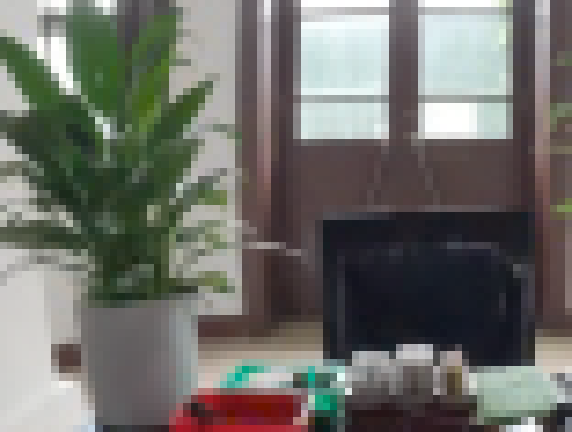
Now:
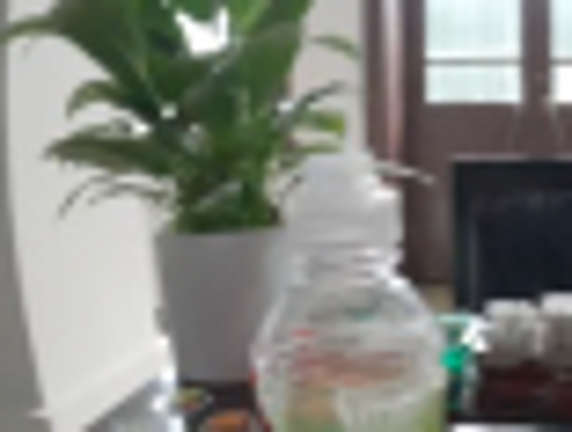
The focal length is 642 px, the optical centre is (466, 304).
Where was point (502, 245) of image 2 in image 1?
[366, 292]
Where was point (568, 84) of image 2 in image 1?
[434, 120]
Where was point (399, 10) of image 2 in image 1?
[273, 49]
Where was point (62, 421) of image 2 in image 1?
out of view
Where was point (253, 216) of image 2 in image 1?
[157, 284]
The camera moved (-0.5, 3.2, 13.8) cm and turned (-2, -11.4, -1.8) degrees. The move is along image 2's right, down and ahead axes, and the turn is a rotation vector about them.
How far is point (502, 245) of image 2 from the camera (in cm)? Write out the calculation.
In image 1: (366, 292)
Lens distortion: small
Corrected for the turn = (366, 292) rotated by (2, 11.4, 1.8) degrees = (495, 269)
Parallax in y = 269 - 245 = 24 px
Pixels from centre = 269 - 304 = -35 px
Depth = (focal length * move down - pixels from centre * move ahead) / parallax = (642 * 3.2 - (-35) * 13.8) / 24 = (2054.4 - (-483)) / 24 = 2537.4 / 24 = 105.7 cm
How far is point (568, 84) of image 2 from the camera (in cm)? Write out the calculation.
In image 1: (434, 120)
Lens distortion: too large to triangulate
Depth by eye ~ 320.6 cm
